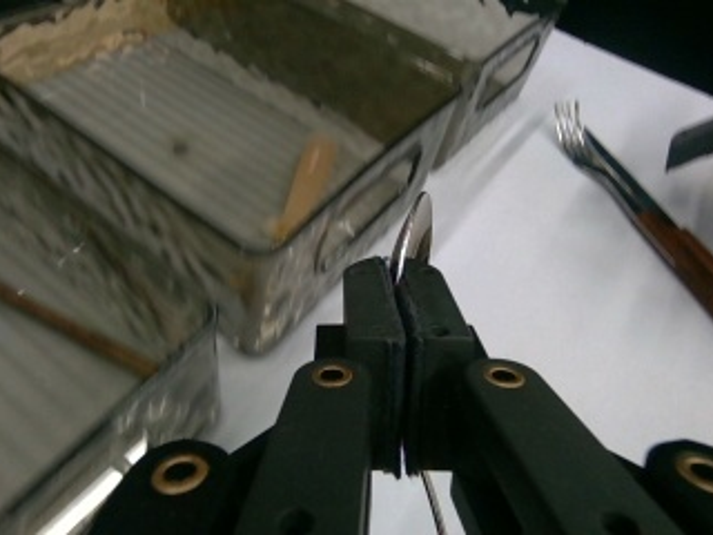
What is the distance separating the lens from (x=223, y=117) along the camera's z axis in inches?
12.16

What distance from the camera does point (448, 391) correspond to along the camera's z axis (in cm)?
8.0

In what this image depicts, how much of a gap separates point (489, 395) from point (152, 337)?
177mm

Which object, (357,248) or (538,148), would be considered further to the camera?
(538,148)

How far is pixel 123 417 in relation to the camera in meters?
0.121

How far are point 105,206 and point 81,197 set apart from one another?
2.0 cm

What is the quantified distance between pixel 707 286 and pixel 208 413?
0.284 metres

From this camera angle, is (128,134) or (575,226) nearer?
(128,134)

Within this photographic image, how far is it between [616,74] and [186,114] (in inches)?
15.29

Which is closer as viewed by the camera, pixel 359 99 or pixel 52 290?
pixel 52 290

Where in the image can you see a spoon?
(415, 232)

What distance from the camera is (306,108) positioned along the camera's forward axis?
1.049 feet

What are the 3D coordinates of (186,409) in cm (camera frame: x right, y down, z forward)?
(-5.5, 4.6, 15.5)

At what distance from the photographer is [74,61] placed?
1.038ft

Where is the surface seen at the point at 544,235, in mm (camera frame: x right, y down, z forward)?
(116, -20, 300)

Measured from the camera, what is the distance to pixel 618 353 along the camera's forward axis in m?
0.255

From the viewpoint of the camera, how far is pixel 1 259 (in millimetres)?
217

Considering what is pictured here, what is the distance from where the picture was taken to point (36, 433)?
17.7 cm
